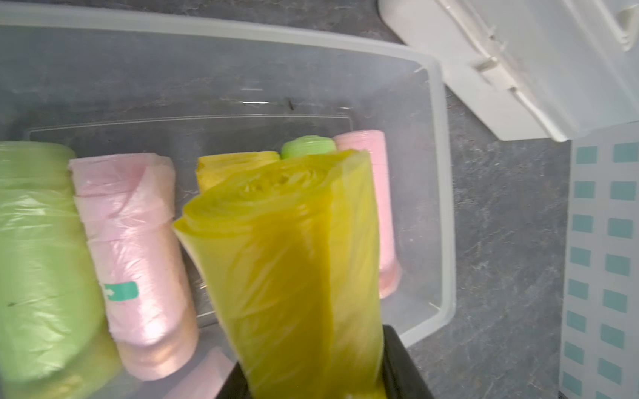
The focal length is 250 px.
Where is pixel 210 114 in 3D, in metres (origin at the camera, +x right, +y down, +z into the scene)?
(-0.088, -0.065, 0.207)

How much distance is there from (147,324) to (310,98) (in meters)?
0.206

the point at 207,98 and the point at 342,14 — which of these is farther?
the point at 342,14

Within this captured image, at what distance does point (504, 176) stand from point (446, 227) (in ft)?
0.781

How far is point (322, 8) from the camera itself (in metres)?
0.240

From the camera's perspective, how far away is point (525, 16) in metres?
0.199

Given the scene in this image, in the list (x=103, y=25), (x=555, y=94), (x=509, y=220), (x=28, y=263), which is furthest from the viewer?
(x=509, y=220)

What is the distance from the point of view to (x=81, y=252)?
0.482 ft

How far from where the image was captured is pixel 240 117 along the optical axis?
0.215m

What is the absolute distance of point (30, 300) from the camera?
134 millimetres

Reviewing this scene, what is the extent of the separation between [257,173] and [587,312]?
0.685 m

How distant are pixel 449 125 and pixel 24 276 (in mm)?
382

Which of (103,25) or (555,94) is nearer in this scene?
(103,25)

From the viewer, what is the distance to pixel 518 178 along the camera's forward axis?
0.372m

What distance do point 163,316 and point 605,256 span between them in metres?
0.675

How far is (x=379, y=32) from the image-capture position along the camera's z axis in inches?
10.44

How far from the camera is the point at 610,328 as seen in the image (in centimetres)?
43.8

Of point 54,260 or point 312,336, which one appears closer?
point 312,336

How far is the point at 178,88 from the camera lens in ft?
0.646

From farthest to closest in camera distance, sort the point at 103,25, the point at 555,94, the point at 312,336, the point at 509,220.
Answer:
the point at 509,220
the point at 555,94
the point at 103,25
the point at 312,336

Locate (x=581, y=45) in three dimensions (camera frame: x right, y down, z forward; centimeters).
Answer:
(21.0, -11.6, 20.0)

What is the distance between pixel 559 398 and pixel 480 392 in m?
0.307

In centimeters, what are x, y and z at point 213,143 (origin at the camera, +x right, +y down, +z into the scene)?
(-8.6, -4.3, 20.9)
